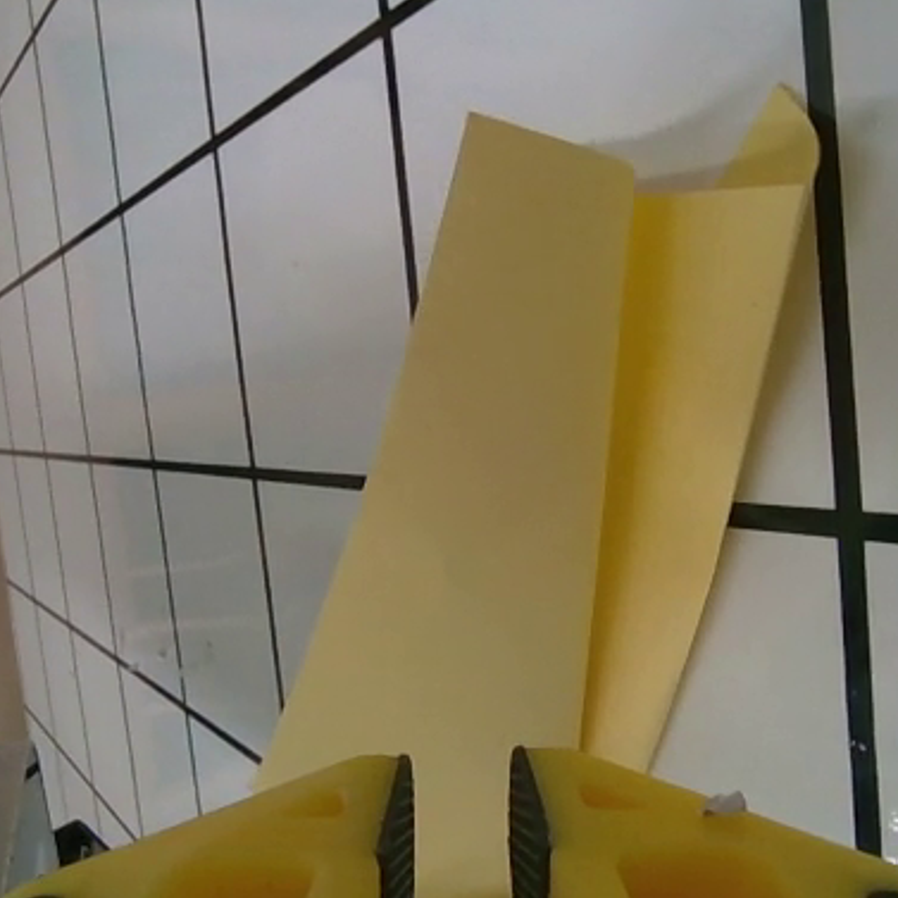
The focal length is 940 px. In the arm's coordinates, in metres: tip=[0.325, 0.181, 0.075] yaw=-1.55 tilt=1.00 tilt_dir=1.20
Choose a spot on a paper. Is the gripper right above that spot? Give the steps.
Paper: pixel (711, 253)
Where the gripper would land: (846, 663)
Error right in the image ≈ -0.022 m
Error up in the image ≈ 0.057 m
Image right, in the arm's axes = (cos(yaw), sin(yaw)) = (cos(-1.55), sin(-1.55)) = (0.021, -1.000)
Image up, in the arm's axes = (-sin(yaw), cos(yaw)) = (1.000, 0.021)
Move = error right · image right + error up · image up = -0.022 · (0.021, -1.000) + 0.057 · (1.000, 0.021) = (0.057, 0.023) m
New position = tip + move = (0.325, 0.181) + (0.057, 0.023) = (0.382, 0.204) m
Distance to move = √(0.057² + 0.023²) = 0.061 m
Lined up (within 0.02 m)? 0.061 ≥ 0.02, so no
